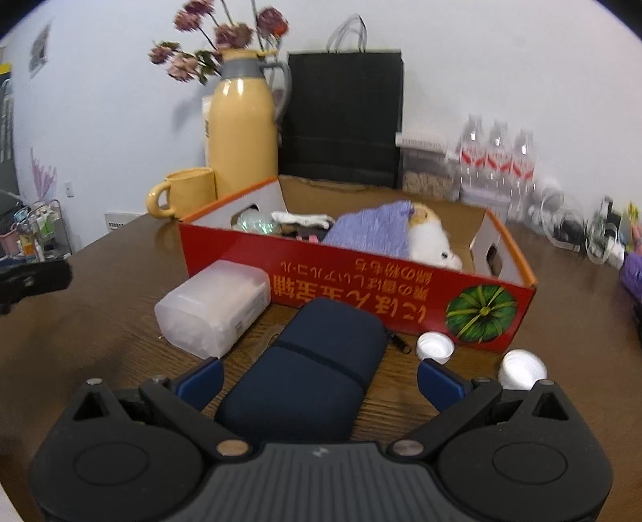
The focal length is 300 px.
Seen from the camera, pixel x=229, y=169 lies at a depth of 0.503 m.
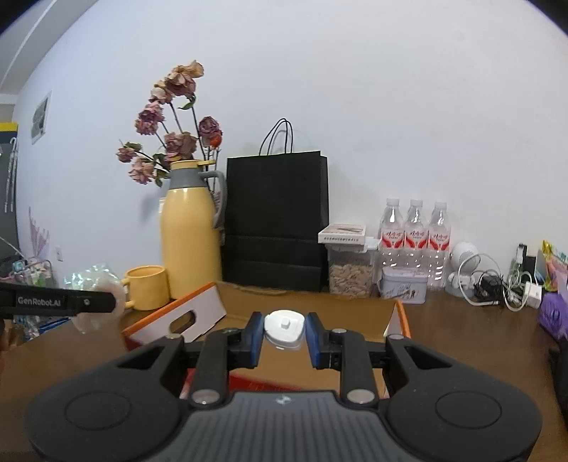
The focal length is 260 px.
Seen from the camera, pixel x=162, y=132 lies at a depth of 0.783 m.
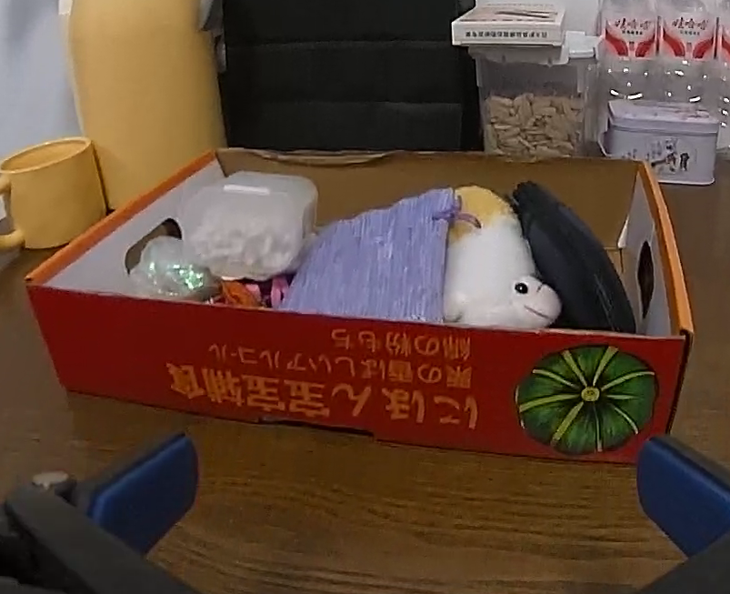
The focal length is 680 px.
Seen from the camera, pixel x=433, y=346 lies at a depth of 0.273 m.
